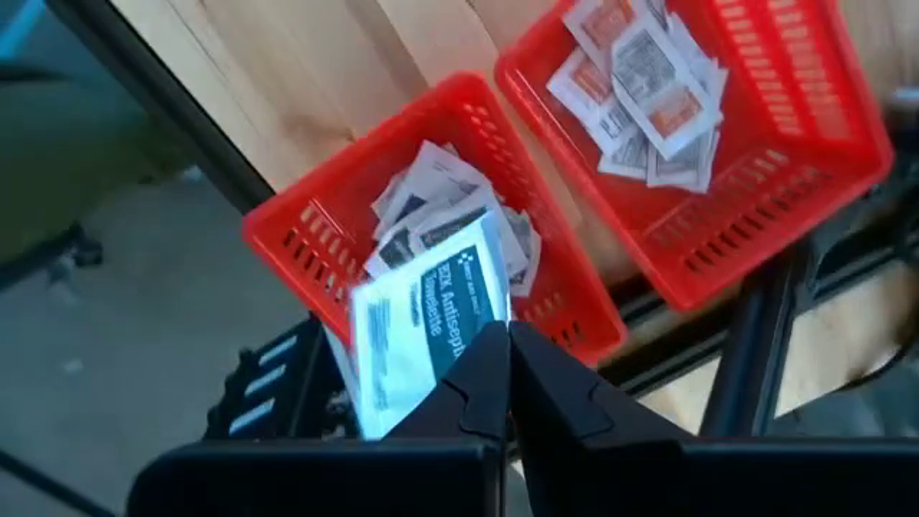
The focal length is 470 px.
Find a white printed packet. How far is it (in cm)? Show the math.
Position in the image: (579, 85)
Endpoints: (562, 65), (626, 139)
Span in pixels = √((626 − 562)² + (139 − 65)²) = 98 px
Actual span ≈ 5.0 cm
Depth = focal length × actual span ÷ span in pixels = 470 × 5.0 ÷ 98 = 24.0 cm
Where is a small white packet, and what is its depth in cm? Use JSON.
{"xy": [448, 220], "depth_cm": 23.5}
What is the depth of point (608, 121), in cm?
23.5
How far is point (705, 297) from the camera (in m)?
0.234
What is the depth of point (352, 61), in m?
0.219
